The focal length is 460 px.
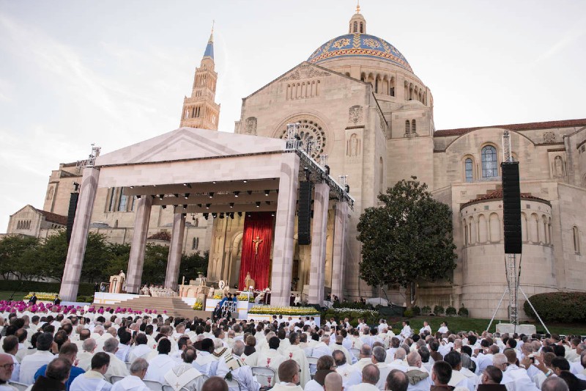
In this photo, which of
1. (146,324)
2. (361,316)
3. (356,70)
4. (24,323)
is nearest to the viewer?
(24,323)

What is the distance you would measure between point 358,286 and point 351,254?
289 cm

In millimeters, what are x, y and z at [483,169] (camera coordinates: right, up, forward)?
(19145, 2646, 46469)

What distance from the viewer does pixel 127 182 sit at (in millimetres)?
34219

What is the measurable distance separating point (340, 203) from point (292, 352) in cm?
2972

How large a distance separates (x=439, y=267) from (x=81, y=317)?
26.9 m

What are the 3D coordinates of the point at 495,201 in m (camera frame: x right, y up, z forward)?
(14.73, -0.43, 33.69)

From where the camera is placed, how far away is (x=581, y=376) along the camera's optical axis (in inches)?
296

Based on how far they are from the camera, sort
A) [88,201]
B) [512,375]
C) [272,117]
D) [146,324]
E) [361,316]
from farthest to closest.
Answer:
[272,117], [88,201], [361,316], [146,324], [512,375]

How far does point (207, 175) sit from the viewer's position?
31.4 meters

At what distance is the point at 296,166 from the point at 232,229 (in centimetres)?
1822

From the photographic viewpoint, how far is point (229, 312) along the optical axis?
25.2 meters

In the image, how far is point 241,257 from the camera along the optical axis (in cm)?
4344

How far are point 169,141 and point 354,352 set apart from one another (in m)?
24.3

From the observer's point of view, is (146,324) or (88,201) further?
(88,201)

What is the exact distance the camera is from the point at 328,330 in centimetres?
1573

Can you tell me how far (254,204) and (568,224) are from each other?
24386 mm

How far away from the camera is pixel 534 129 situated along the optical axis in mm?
48469

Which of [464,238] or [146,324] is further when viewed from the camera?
[464,238]

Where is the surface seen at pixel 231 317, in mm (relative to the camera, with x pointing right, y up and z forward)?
(-3356, -6592, 25109)

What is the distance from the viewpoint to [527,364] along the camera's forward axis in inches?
334

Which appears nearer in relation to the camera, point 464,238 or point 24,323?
point 24,323

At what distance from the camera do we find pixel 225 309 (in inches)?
1014
